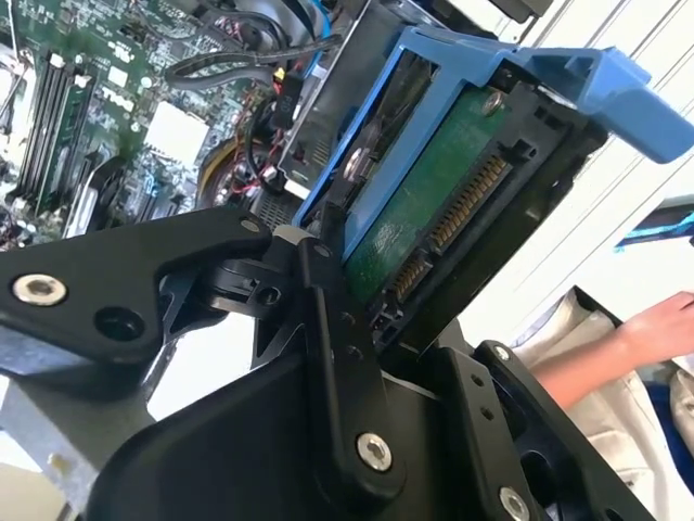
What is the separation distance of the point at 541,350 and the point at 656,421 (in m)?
0.187

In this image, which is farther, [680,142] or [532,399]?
[532,399]

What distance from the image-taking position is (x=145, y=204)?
418mm

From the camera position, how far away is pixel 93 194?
0.343 metres

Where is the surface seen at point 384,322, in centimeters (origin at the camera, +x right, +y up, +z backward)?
(1.0, -1.6, -11.0)

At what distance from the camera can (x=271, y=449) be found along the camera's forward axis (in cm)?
6.6

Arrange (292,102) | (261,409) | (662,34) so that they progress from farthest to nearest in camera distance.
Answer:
(662,34)
(292,102)
(261,409)

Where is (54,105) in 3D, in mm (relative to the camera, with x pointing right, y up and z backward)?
(-244, 128, -356)

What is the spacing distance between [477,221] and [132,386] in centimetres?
7.4

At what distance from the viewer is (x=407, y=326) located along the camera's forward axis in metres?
0.109

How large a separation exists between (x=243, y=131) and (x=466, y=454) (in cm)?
30.7

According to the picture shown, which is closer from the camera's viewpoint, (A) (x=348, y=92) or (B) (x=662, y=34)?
(A) (x=348, y=92)

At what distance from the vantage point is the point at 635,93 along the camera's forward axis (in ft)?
0.239

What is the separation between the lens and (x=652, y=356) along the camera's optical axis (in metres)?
0.635

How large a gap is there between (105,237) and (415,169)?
7.8cm

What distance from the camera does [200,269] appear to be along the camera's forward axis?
98 millimetres

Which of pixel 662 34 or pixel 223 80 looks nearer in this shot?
pixel 223 80

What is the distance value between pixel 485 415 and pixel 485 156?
0.182 ft

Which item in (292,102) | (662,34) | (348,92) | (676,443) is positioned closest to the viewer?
(292,102)

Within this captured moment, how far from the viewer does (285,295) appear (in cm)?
11.0

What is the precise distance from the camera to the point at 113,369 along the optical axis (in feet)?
0.209

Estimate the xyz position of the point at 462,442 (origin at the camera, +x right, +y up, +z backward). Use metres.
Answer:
(0.023, -0.035, -0.083)

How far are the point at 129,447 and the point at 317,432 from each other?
0.090ft
